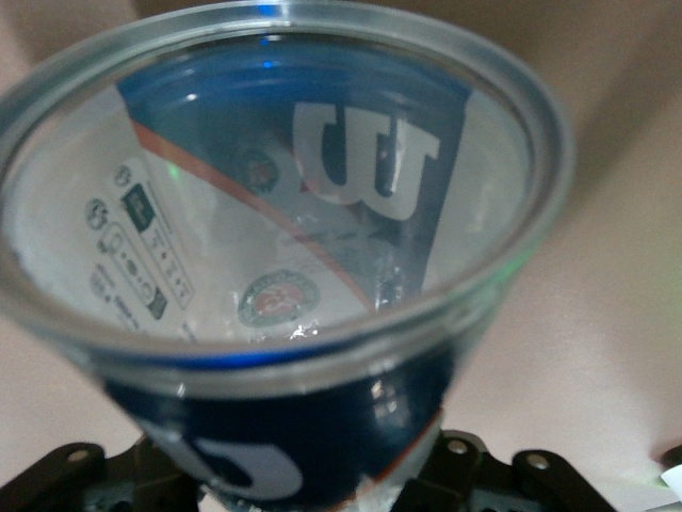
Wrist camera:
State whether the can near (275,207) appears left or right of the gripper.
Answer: left
